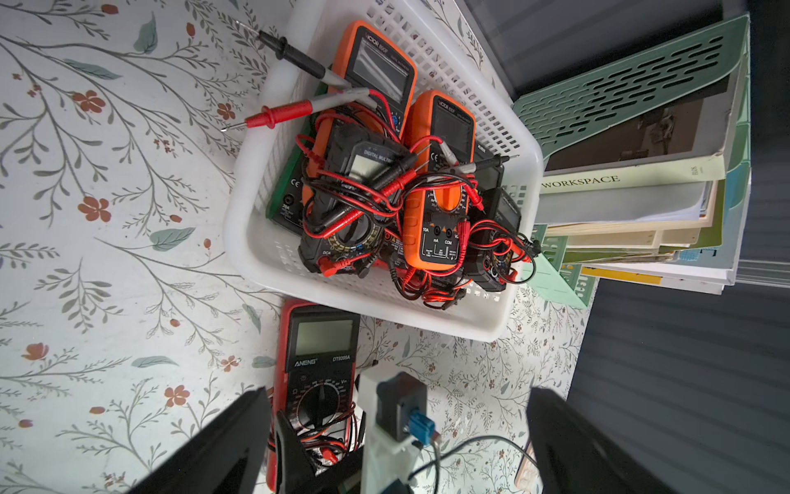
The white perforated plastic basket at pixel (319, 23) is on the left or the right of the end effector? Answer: Left
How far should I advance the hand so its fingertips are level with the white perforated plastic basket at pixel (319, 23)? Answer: Approximately 198 millimetres
